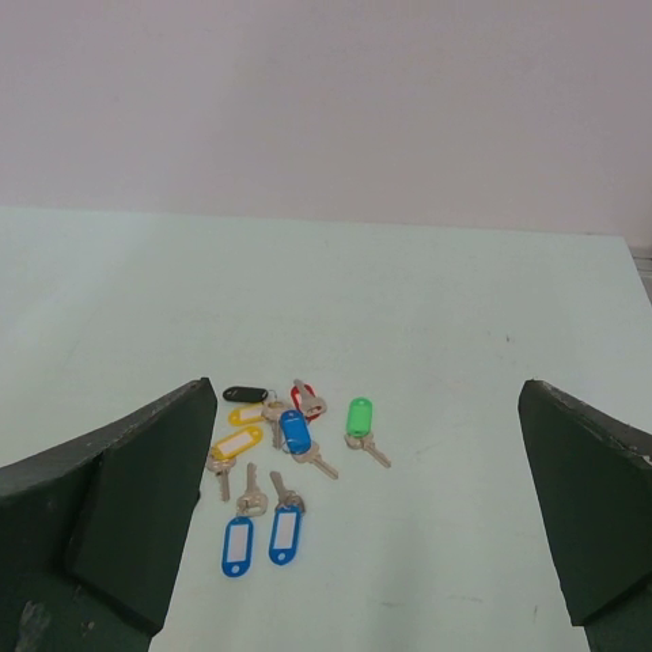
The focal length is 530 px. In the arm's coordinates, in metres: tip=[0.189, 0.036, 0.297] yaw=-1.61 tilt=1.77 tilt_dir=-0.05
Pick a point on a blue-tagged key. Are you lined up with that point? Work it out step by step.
Blue-tagged key: pixel (238, 530)
Where the gripper would land if it went straight down: below the image
Gap right in the image ≈ -0.118 m
Gap up in the image ≈ 0.119 m
Image right, in the arm's axes = (cos(yaw), sin(yaw)) = (cos(-1.61), sin(-1.61)) = (-0.039, -0.999)
Image up, in the arm's axes = (-sin(yaw), cos(yaw)) = (0.999, -0.039)
Move = gap right · image right + gap up · image up = -0.118 · (-0.039, -0.999) + 0.119 · (0.999, -0.039) = (0.123, 0.113) m
Goal = tip + move = (0.189, 0.036) + (0.123, 0.113) = (0.312, 0.149) m
Length of the move = √(0.123² + 0.113²) = 0.167 m
Lined up (within 0.02 m)? 0.167 ≥ 0.02, so no
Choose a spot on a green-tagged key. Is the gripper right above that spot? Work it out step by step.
Green-tagged key: pixel (359, 435)
Where the gripper would land if it went straight down: below the image
Gap right in the image ≈ -0.021 m
Gap up in the image ≈ 0.210 m
Image right, in the arm's axes = (cos(yaw), sin(yaw)) = (cos(-1.61), sin(-1.61)) = (-0.039, -0.999)
Image up, in the arm's axes = (-sin(yaw), cos(yaw)) = (0.999, -0.039)
Move = gap right · image right + gap up · image up = -0.021 · (-0.039, -0.999) + 0.210 · (0.999, -0.039) = (0.211, 0.013) m
Goal = tip + move = (0.189, 0.036) + (0.211, 0.013) = (0.400, 0.049) m
Length of the move = √(0.211² + 0.013²) = 0.211 m
Lined up (within 0.02 m)? 0.211 ≥ 0.02, so no
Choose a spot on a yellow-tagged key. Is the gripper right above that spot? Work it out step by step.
Yellow-tagged key: pixel (238, 442)
Where the gripper would land if it went straight down: below the image
Gap right in the image ≈ -0.132 m
Gap up in the image ≈ 0.205 m
Image right, in the arm's axes = (cos(yaw), sin(yaw)) = (cos(-1.61), sin(-1.61)) = (-0.039, -0.999)
Image up, in the arm's axes = (-sin(yaw), cos(yaw)) = (0.999, -0.039)
Move = gap right · image right + gap up · image up = -0.132 · (-0.039, -0.999) + 0.205 · (0.999, -0.039) = (0.210, 0.124) m
Goal = tip + move = (0.189, 0.036) + (0.210, 0.124) = (0.399, 0.160) m
Length of the move = √(0.210² + 0.124²) = 0.244 m
Lined up (within 0.02 m)? 0.244 ≥ 0.02, so no
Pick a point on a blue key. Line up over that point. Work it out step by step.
Blue key: pixel (292, 421)
Where the gripper would land if it went straight down: below the image
Gap right in the image ≈ -0.084 m
Gap up in the image ≈ 0.224 m
Image right, in the arm's axes = (cos(yaw), sin(yaw)) = (cos(-1.61), sin(-1.61)) = (-0.039, -0.999)
Image up, in the arm's axes = (-sin(yaw), cos(yaw)) = (0.999, -0.039)
Move = gap right · image right + gap up · image up = -0.084 · (-0.039, -0.999) + 0.224 · (0.999, -0.039) = (0.227, 0.075) m
Goal = tip + move = (0.189, 0.036) + (0.227, 0.075) = (0.416, 0.111) m
Length of the move = √(0.227² + 0.075²) = 0.239 m
Lined up already (within 0.02 m)? 0.239 ≥ 0.02, so no
